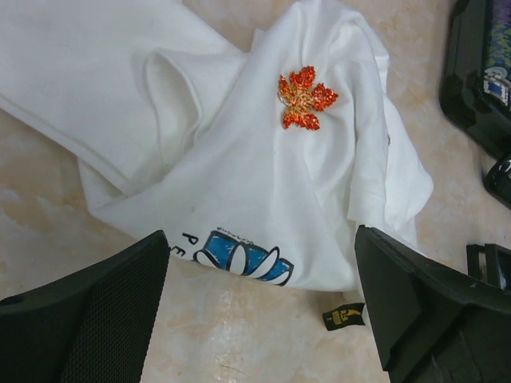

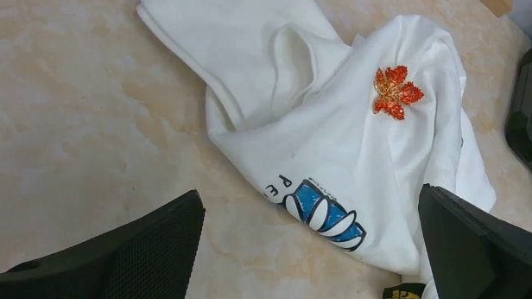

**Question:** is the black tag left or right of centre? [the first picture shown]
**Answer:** right

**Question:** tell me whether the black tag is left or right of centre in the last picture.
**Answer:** right

